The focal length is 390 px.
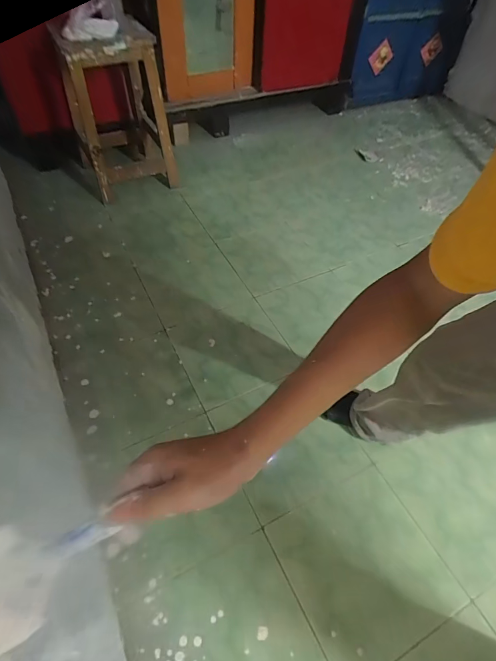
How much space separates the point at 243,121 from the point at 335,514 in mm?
1897

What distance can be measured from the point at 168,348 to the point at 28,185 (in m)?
1.028

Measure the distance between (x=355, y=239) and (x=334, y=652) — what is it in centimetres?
123.0

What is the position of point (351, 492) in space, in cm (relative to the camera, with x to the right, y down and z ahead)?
(23.1, 36.3, 86.6)

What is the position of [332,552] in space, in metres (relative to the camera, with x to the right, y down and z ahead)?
(0.171, 0.452, 0.783)

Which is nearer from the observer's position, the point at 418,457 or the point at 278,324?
the point at 418,457

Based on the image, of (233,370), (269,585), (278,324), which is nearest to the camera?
(269,585)

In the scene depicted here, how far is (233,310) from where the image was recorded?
121.0 centimetres

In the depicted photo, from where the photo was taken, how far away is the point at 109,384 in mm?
1046

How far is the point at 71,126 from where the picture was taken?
5.222 ft

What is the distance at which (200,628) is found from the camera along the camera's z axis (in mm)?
721

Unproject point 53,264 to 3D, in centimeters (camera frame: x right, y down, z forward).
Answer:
(-67.6, -23.1, 134.1)

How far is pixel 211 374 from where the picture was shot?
1063 mm

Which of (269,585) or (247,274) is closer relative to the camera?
(269,585)

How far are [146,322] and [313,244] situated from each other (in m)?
0.660

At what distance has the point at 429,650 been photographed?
701 mm

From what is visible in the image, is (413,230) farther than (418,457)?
Yes

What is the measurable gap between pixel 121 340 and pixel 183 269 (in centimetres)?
35.2

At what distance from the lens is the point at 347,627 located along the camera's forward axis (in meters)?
0.714

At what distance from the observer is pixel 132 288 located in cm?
125.3

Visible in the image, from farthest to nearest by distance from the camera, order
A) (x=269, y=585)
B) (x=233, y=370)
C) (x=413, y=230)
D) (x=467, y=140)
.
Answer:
(x=467, y=140)
(x=413, y=230)
(x=233, y=370)
(x=269, y=585)

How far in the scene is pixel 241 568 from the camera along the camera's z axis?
77.3 centimetres

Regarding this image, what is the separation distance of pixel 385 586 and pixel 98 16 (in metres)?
1.767
